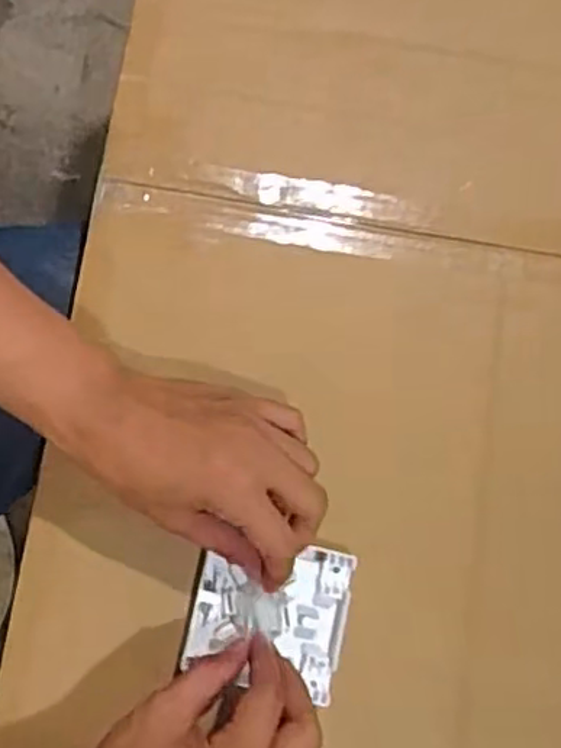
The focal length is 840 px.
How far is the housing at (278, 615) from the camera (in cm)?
49.0
